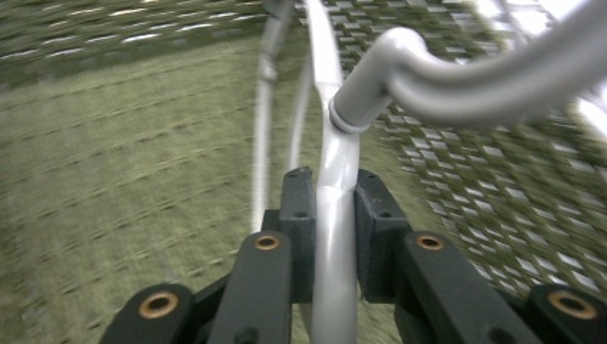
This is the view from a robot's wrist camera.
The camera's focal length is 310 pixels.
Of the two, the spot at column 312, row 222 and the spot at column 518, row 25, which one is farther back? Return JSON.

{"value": "spot at column 518, row 25"}

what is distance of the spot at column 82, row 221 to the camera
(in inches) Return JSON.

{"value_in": 7.2}

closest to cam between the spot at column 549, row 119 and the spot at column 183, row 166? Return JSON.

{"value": "spot at column 549, row 119"}

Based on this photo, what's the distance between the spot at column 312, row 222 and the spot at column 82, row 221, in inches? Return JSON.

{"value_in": 6.8}

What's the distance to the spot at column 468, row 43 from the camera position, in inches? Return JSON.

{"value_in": 6.5}

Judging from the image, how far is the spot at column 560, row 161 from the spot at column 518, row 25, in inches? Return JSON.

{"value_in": 2.7}

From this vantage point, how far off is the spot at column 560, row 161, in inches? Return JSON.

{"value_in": 5.8}

